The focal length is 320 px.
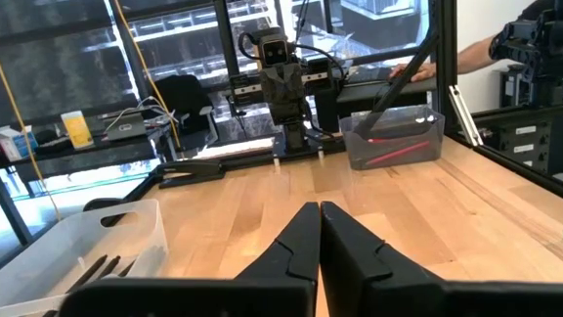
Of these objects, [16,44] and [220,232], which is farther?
[16,44]

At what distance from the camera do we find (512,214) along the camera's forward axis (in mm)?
399

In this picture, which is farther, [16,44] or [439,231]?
[16,44]

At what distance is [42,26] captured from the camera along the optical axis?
297.4cm

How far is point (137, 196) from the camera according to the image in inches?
27.70

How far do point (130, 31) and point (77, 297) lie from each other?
3.445 metres

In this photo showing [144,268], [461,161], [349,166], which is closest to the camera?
[144,268]

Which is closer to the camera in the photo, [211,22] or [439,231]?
[439,231]

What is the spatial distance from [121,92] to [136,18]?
0.709m

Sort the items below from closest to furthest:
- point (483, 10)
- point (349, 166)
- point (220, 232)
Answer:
point (220, 232), point (349, 166), point (483, 10)

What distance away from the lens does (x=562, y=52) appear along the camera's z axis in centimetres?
65.1

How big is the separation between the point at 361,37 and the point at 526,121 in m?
2.534

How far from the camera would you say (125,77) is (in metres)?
3.097

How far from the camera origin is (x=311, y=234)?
77mm

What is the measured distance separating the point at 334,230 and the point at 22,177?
12.128ft

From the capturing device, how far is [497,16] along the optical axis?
280.4cm

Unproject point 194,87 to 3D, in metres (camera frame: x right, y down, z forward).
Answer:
(-0.793, -0.643, 2.908)

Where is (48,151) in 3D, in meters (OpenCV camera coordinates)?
(-1.465, -0.045, 2.020)

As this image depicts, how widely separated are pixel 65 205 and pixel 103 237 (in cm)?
318.7

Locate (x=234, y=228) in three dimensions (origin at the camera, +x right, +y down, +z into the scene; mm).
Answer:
(-75, 112, 507)

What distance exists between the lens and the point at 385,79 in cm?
121.7

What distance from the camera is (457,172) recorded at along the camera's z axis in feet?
1.777

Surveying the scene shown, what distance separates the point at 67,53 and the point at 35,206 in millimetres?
1470
